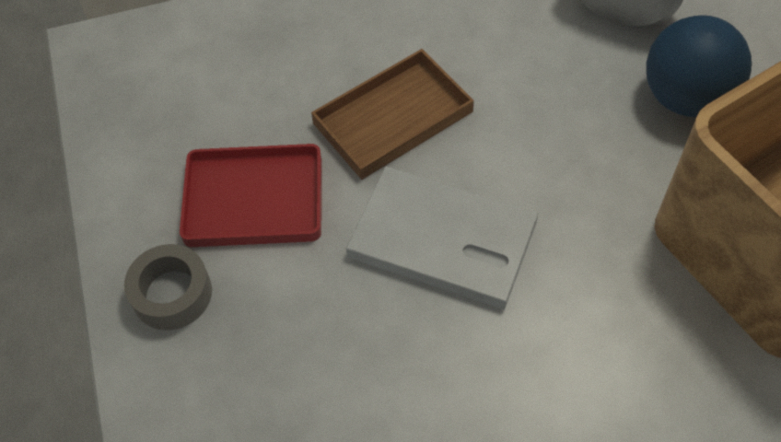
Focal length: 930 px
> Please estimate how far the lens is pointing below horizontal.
59 deg
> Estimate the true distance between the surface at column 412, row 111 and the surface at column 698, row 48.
19 cm
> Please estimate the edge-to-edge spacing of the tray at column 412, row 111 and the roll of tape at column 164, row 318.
12 cm
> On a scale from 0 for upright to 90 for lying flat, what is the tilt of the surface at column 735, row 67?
41 deg
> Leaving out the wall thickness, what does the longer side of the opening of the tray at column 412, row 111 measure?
9 cm
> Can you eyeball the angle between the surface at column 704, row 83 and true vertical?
29 deg
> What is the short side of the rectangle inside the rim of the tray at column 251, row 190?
7 cm
